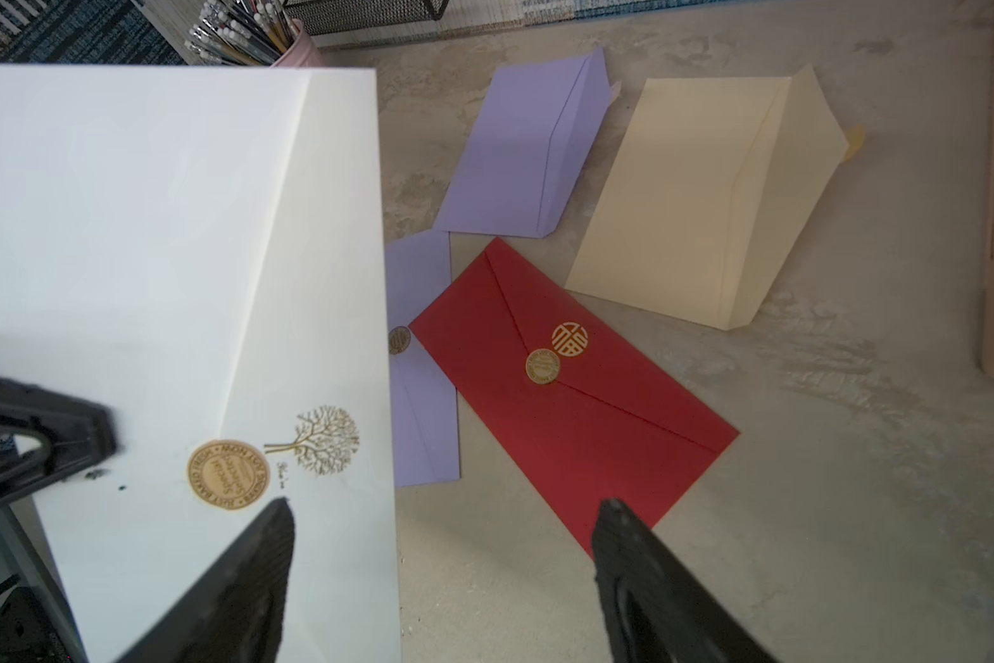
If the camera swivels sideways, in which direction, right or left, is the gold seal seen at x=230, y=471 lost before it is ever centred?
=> right
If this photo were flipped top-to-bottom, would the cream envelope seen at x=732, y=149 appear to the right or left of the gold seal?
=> right
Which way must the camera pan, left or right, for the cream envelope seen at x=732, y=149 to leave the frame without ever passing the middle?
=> left
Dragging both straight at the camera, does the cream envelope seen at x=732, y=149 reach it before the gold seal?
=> no
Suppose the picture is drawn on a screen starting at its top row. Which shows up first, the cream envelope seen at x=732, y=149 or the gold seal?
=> the cream envelope
